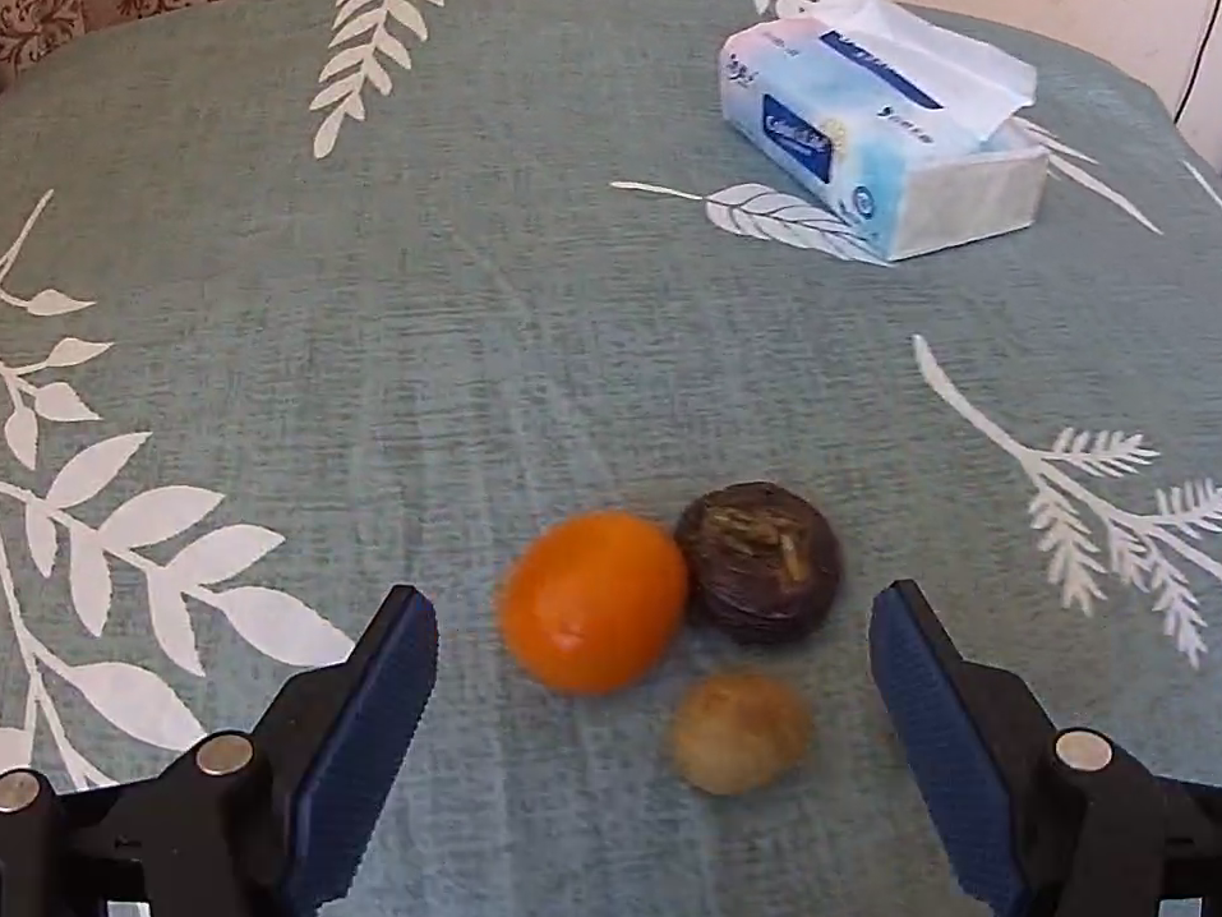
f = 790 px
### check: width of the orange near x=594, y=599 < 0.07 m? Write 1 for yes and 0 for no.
1

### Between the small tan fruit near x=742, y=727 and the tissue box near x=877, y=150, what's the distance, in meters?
0.206

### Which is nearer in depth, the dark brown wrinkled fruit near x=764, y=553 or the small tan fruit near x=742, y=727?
small tan fruit

